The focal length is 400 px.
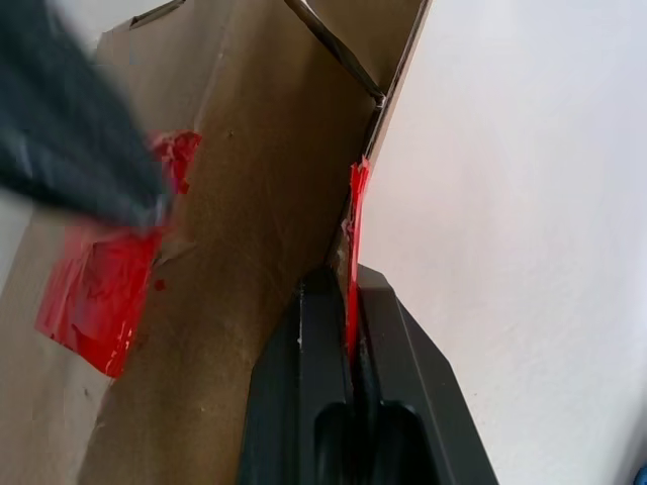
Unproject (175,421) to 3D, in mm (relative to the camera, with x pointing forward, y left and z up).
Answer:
(85, 31, -38)

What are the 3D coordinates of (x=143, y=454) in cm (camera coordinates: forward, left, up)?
(8.2, 3.6, -4.4)

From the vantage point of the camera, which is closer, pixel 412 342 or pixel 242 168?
pixel 412 342

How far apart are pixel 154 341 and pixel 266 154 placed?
0.163 ft

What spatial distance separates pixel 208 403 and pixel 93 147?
5.8 centimetres

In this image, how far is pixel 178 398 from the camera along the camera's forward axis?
0.086 metres

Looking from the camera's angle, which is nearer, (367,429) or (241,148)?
(367,429)

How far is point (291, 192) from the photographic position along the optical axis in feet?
0.325

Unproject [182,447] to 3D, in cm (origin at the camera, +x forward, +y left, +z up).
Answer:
(8.5, 2.9, -4.4)

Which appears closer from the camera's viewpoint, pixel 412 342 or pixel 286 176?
pixel 412 342

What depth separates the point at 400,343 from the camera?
0.212ft

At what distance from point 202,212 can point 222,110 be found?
2.4cm

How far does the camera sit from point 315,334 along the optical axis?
0.212 ft

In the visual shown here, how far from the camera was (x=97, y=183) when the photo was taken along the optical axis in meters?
0.064

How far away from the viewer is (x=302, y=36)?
4.02 inches

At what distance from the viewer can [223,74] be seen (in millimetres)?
92

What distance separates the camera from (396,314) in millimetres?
69

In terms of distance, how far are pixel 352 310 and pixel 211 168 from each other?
0.155 feet

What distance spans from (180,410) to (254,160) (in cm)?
5.9

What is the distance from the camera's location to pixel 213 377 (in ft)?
0.292

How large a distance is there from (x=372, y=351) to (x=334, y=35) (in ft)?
0.280
